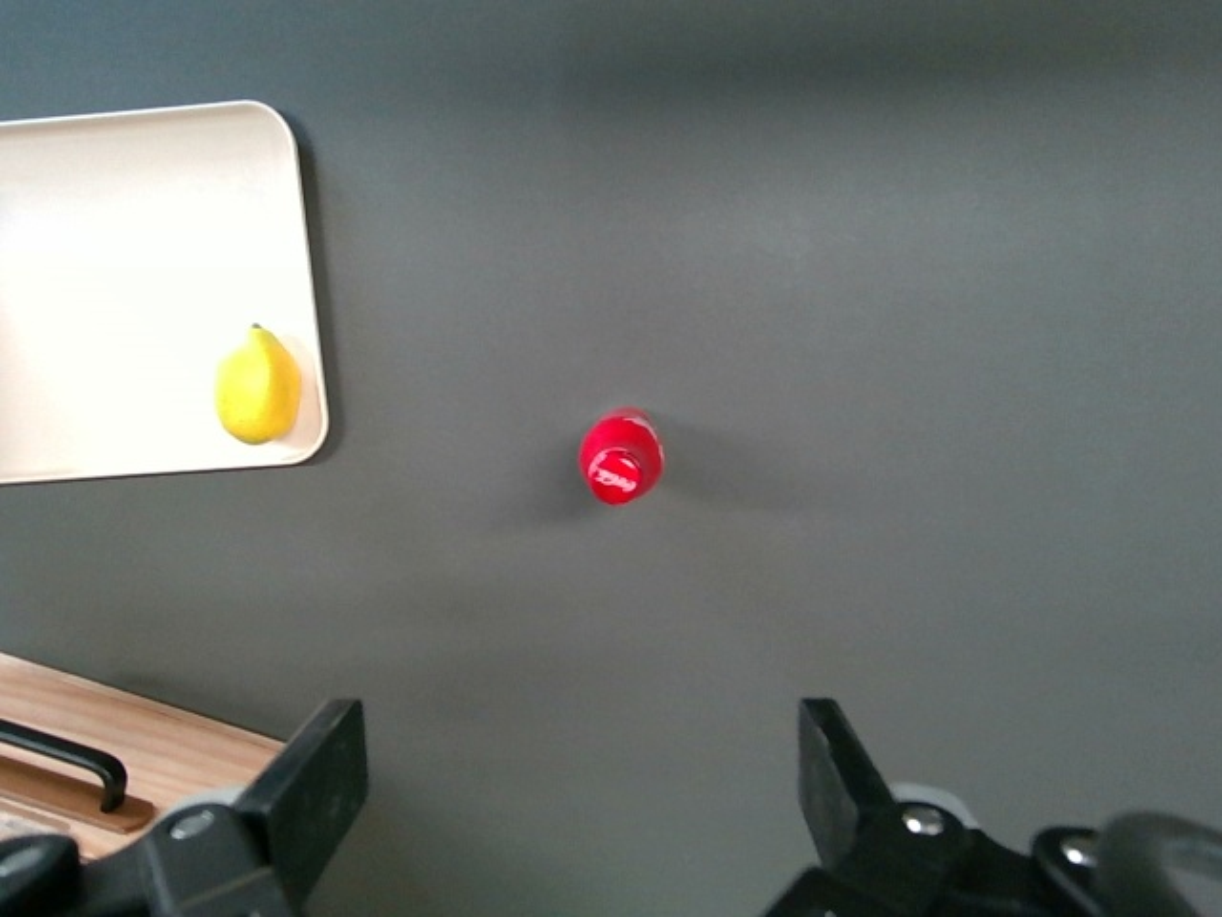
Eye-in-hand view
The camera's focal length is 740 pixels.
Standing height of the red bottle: 152 mm.
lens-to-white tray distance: 545 mm.
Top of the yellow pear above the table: 46 mm.
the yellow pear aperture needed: 70 mm.
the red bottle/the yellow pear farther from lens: The yellow pear.
